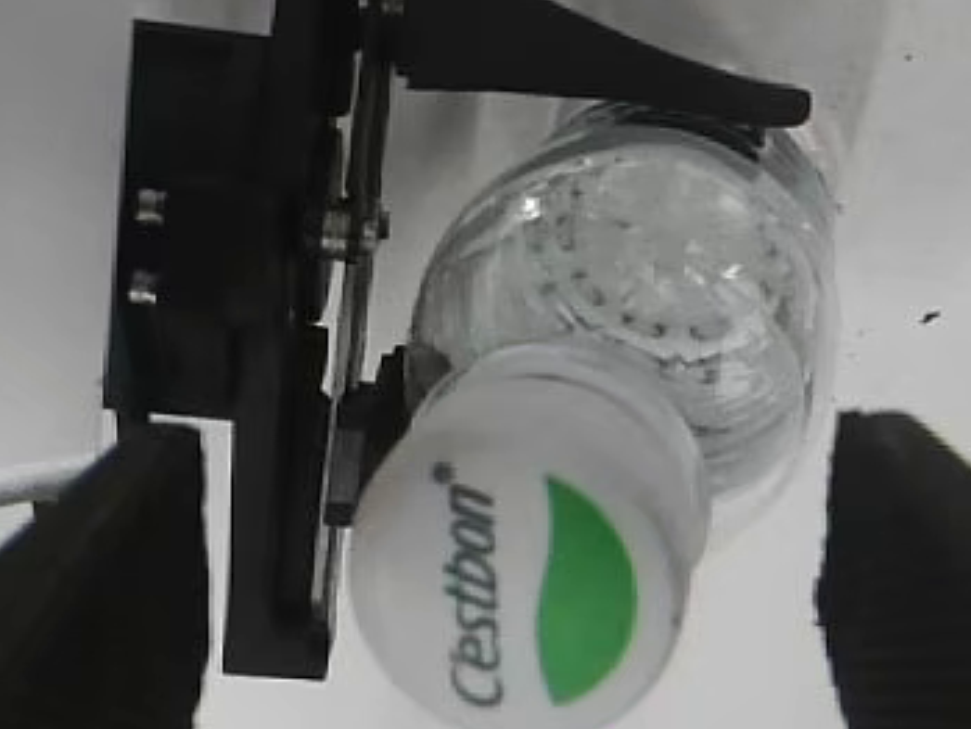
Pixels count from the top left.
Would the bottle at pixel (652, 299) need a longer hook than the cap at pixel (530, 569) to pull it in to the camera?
yes
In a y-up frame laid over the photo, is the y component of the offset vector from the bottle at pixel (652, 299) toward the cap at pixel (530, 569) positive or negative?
negative
